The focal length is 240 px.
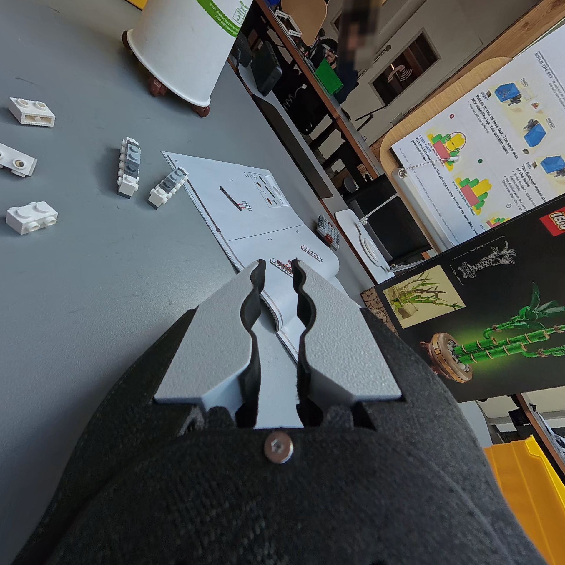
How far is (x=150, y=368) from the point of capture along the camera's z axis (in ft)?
0.234

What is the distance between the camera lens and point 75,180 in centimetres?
14.7

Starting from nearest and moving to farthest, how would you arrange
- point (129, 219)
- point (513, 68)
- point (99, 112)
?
point (129, 219) < point (99, 112) < point (513, 68)

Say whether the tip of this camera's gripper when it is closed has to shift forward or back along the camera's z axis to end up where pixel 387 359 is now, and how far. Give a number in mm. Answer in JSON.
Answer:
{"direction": "back", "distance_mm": 79}

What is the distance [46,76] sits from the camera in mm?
166

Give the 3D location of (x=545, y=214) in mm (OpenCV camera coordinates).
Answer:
(296, -76, 267)

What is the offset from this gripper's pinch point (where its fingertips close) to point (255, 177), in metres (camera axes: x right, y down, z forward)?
(-0.035, -0.128, 0.166)

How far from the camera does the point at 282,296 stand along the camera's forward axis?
0.733 ft

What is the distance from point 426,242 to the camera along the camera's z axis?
47.48 inches

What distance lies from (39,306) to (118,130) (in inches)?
6.15

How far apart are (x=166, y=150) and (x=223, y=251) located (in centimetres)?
10.8

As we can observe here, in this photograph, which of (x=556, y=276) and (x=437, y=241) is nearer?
(x=556, y=276)

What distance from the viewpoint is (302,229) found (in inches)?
13.35

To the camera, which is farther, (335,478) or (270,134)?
(270,134)

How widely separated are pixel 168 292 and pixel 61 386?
69 millimetres

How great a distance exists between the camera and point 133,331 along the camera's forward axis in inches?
5.19

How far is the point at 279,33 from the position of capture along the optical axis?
145.9 centimetres

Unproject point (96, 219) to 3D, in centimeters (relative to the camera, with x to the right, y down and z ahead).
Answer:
(-11.4, -3.8, 14.5)

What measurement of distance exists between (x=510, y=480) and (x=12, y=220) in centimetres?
52.6

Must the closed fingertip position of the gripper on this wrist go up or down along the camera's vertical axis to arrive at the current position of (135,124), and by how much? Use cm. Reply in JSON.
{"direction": "up", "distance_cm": 12.4}

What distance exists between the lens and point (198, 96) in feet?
0.851

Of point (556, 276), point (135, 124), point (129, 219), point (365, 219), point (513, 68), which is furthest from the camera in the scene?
point (365, 219)

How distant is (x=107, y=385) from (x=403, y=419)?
0.127 m

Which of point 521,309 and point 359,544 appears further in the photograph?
point 521,309

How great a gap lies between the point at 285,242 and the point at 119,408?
245 millimetres

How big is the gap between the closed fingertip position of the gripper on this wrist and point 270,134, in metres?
0.396

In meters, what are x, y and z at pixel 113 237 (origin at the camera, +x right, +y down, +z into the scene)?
(-0.105, -0.028, 0.148)
